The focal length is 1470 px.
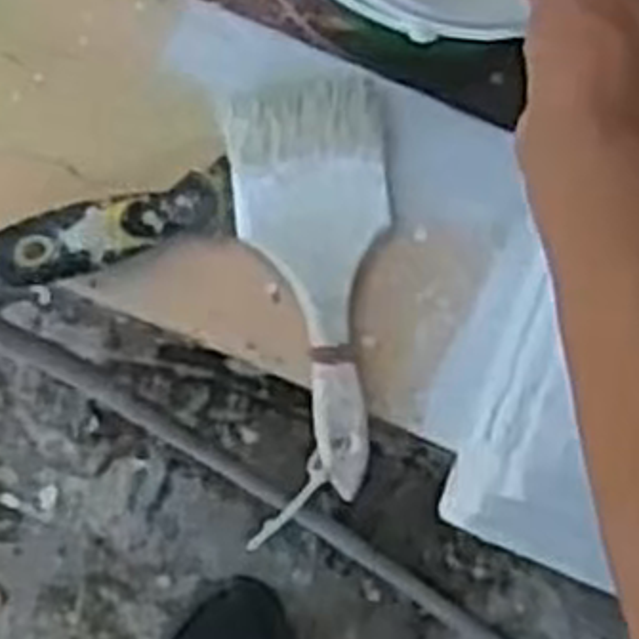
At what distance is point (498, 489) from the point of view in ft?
2.324

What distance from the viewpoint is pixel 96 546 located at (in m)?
1.191

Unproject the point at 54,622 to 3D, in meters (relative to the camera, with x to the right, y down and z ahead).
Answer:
(-0.212, 0.243, 1.189)

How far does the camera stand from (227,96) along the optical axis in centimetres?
69.3

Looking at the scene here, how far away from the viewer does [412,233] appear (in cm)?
72.4

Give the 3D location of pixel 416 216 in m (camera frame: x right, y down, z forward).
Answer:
(0.048, -0.051, 0.723)

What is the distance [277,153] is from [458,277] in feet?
0.361

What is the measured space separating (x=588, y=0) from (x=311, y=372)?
0.887ft

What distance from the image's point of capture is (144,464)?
119.1 cm

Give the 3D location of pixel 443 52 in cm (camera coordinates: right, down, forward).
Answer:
(6.5, -14.0, 76.7)

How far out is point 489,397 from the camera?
0.719 meters

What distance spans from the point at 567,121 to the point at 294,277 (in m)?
0.240

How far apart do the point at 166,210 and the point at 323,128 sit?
84 millimetres

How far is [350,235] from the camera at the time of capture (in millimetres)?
701

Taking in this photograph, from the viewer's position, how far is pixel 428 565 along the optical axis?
4.016 feet

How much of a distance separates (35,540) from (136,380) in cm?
15.1

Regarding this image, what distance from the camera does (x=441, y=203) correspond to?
722mm

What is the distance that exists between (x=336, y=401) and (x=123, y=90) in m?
0.180
